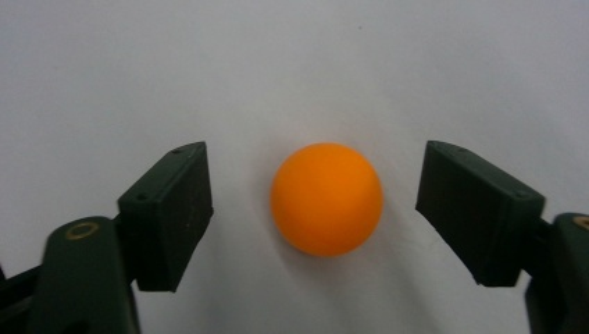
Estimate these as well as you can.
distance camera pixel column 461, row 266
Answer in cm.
12 centimetres.

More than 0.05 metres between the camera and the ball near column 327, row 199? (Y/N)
Y.

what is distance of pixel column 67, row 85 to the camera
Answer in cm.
14 centimetres.

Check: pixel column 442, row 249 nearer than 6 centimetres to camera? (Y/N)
N.

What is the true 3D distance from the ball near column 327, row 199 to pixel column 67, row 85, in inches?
5 inches.

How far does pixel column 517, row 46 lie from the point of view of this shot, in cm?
14 centimetres.

